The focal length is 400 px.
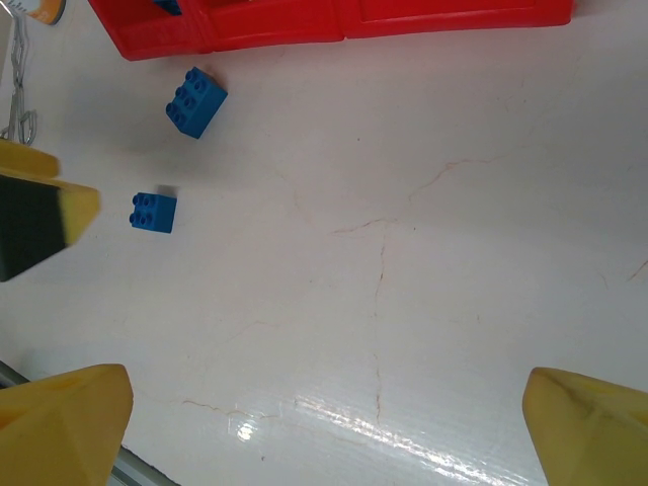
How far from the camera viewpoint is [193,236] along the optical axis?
13.17 inches

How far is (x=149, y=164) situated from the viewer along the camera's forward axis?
0.38m

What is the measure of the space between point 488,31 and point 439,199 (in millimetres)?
98

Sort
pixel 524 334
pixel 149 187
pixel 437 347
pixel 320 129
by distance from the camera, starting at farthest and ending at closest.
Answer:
pixel 149 187, pixel 320 129, pixel 437 347, pixel 524 334

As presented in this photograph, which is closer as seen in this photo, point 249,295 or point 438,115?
point 438,115

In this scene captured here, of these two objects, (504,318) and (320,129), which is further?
(320,129)

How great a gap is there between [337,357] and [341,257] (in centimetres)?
6.4

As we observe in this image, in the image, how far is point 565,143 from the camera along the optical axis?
19.8cm

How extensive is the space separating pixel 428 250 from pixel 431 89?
97 millimetres

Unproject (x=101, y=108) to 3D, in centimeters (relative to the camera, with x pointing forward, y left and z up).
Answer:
(43.6, 24.4, 14.9)

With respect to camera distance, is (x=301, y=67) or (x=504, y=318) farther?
(x=301, y=67)

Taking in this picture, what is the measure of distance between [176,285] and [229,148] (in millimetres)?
124

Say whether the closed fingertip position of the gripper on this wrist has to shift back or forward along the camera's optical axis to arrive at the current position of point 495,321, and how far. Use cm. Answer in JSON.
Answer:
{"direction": "forward", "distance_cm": 11.2}

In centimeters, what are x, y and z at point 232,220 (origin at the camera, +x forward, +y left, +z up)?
(31.3, 7.0, 1.8)

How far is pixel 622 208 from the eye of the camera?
0.18m

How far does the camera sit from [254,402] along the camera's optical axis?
0.28m

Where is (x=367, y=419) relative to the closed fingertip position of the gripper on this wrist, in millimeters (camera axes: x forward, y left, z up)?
(144, -26, -72)

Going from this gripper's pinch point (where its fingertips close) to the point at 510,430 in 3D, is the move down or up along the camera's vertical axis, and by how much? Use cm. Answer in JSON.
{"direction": "down", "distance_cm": 6.0}

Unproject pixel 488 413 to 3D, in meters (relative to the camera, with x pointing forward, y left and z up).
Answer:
(0.204, -0.086, -0.088)

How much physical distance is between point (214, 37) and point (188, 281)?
192 millimetres

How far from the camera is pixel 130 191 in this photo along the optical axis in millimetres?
390

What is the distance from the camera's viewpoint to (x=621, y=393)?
0.08 metres

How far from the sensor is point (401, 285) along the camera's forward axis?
235mm

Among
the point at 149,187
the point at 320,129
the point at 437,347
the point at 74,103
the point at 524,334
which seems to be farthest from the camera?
the point at 74,103

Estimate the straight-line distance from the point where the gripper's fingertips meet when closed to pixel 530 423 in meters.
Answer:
0.05

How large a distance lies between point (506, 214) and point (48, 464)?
20.9cm

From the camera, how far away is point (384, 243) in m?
0.24
